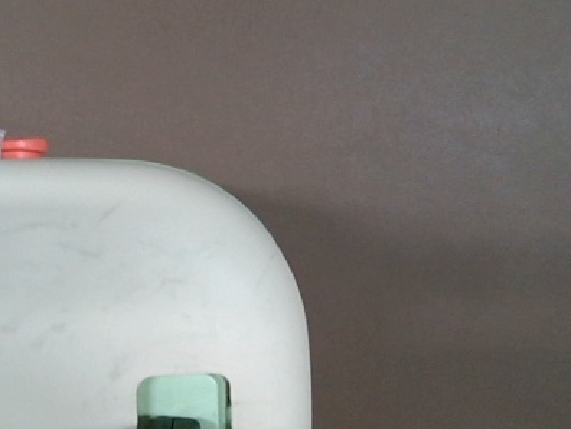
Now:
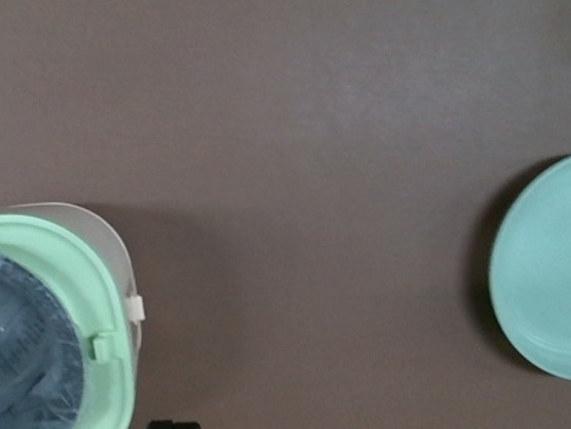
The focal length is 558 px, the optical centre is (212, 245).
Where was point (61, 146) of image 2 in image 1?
[168, 99]
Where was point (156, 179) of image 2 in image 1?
[293, 159]
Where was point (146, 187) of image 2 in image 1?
[278, 167]
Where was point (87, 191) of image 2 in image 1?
[196, 165]
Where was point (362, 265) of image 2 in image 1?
[556, 305]
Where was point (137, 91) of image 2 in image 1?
[283, 34]
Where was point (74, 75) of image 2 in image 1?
[199, 3]
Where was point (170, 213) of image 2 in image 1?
[307, 207]
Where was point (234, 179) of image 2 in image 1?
[398, 170]
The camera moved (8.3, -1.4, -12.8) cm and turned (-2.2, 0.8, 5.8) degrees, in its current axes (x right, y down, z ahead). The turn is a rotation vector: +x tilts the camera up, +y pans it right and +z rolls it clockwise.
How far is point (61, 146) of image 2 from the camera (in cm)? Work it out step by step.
Same point in image 1: (168, 99)
Lens distortion: small
With the camera's turn undone = (168, 99) rotated by (2.2, -0.8, -5.8) degrees = (144, 81)
Disparity in x = 144 - 61 = 83 px
Pixels from centre = 144 - 212 = -68 px
Depth = (focal length * move right - pixels from centre * move ahead) / disparity = (558 * 8.3 - (-68) * (-12.8)) / 83 = (4631.4 - 870.4) / 83 = 3761 / 83 = 45.3 cm
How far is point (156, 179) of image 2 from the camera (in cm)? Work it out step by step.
Same point in image 1: (293, 159)
Lens distortion: small
With the camera's turn undone = (293, 159) rotated by (2.2, -0.8, -5.8) degrees = (275, 130)
Disparity in x = 275 - 156 = 119 px
Pixels from centre = 275 - 212 = 63 px
Depth = (focal length * move right - pixels from centre * move ahead) / disparity = (558 * 8.3 - 63 * (-12.8)) / 119 = (4631.4 - (-806.4)) / 119 = 5437.8 / 119 = 45.7 cm
